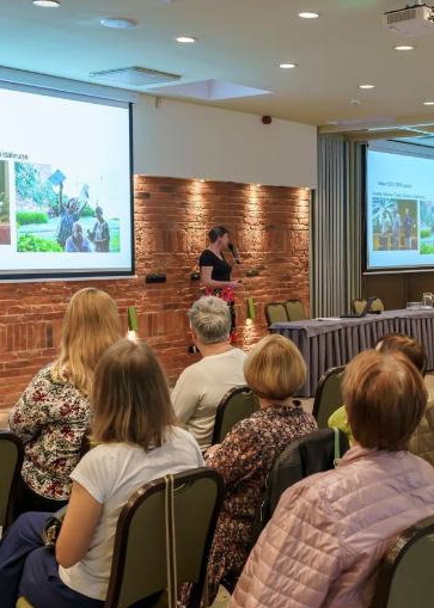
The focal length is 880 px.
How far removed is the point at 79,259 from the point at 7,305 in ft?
3.12

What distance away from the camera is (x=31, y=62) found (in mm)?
7582

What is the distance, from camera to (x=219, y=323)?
395 centimetres

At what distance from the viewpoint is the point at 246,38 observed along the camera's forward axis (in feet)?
22.2

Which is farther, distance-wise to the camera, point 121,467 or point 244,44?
point 244,44

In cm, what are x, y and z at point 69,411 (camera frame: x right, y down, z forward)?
(-53, 39, 318)

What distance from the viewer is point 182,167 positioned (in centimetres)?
966

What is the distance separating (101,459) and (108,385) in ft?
0.66

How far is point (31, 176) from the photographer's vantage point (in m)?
8.06

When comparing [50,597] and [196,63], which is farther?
[196,63]

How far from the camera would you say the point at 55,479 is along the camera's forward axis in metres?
3.23

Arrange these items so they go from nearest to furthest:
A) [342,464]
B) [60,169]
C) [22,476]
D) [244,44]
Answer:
[342,464], [22,476], [244,44], [60,169]

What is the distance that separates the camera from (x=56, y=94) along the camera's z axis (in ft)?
27.2

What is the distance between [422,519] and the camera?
1.91m

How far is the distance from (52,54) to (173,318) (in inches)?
136

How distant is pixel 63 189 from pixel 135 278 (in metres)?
1.35

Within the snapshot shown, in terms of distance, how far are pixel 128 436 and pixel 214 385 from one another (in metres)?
1.42

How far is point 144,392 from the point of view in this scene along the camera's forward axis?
92.5 inches

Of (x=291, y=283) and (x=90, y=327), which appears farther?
(x=291, y=283)

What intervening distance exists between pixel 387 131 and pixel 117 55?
6016 mm

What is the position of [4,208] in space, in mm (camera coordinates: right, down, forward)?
(-1911, -859, 7854)

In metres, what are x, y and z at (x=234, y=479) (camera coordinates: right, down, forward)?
(0.06, 0.55, 2.76)

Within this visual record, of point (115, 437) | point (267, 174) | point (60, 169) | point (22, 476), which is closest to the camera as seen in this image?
point (115, 437)
